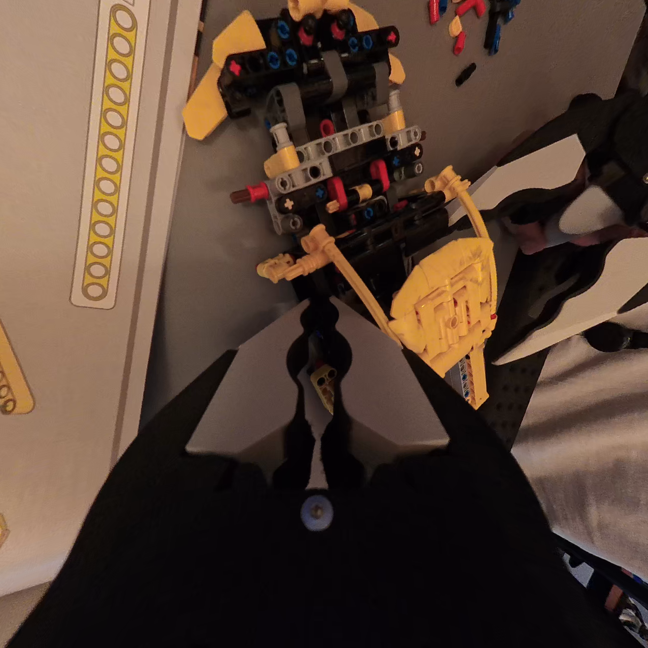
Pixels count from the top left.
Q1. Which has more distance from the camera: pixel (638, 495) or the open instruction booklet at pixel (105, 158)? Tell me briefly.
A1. Pixel (638, 495), by depth.

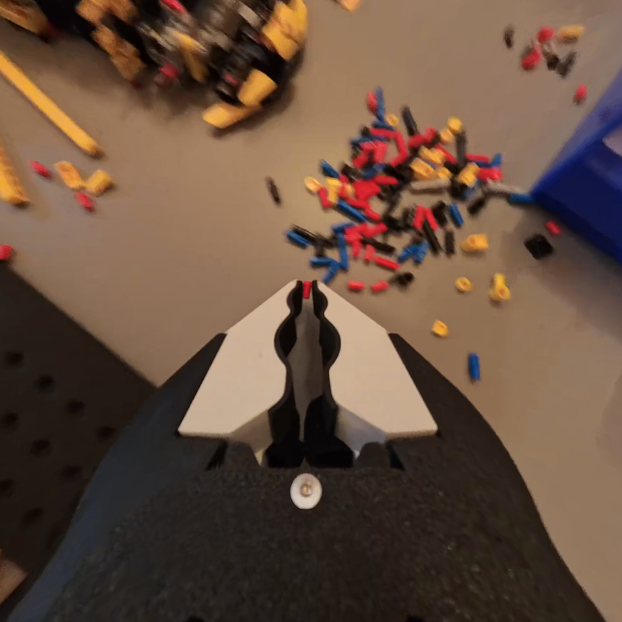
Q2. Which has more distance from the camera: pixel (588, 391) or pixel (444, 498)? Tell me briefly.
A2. Pixel (588, 391), by depth.

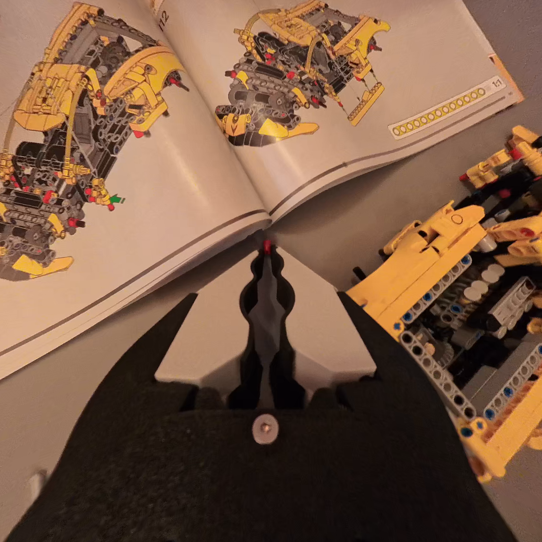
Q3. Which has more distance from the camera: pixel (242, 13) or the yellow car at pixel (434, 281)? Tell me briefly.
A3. Pixel (242, 13), by depth.

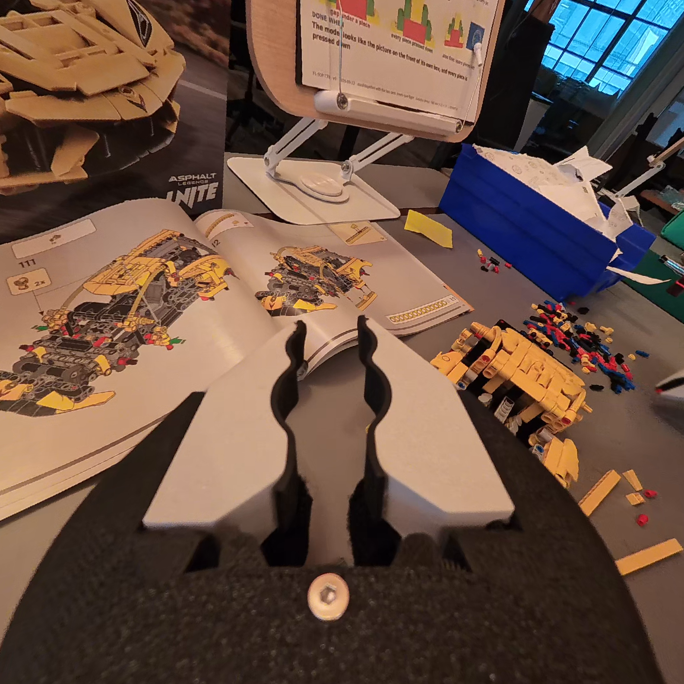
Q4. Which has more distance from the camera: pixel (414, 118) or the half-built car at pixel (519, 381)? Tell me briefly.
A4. Pixel (414, 118), by depth.

